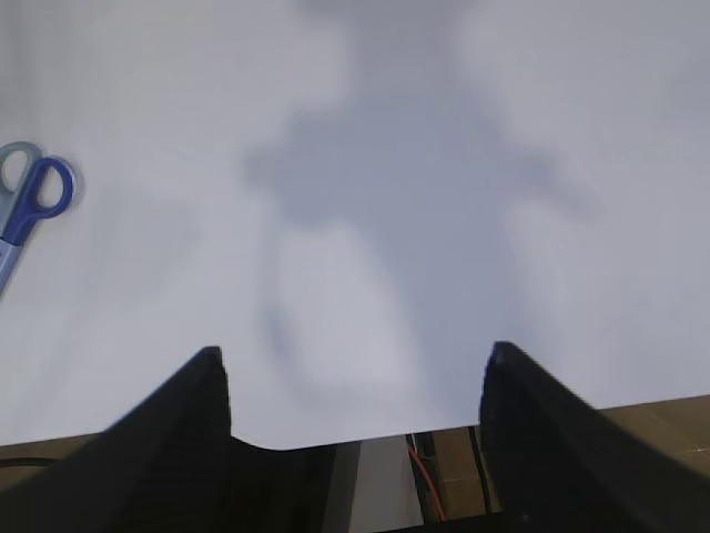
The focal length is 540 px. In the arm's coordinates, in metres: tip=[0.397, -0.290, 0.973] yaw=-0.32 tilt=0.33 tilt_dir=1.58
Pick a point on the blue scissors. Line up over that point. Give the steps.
Blue scissors: at (28, 204)
Spot straight below the gripper: (382, 251)
Offset right in the picture ≈ -0.201 m
Offset up in the picture ≈ 0.026 m
Picture right, in the arm's axes = (cos(yaw), sin(yaw)) = (cos(-0.32), sin(-0.32)) = (0.949, -0.315)
Picture up, in the arm's axes = (-sin(yaw), cos(yaw)) = (0.315, 0.949)
Move = offset right × picture right + offset up × picture up = -0.201 × (0.949, -0.315) + 0.026 × (0.315, 0.949) = (-0.183, 0.088) m
New position = tip + move = (0.397, -0.290) + (-0.183, 0.088) = (0.214, -0.202) m
Length of the move = √((-0.183)² + 0.088²) = 0.203 m
Lined up already (within 0.02 m)? 0.203 ≥ 0.02, so no
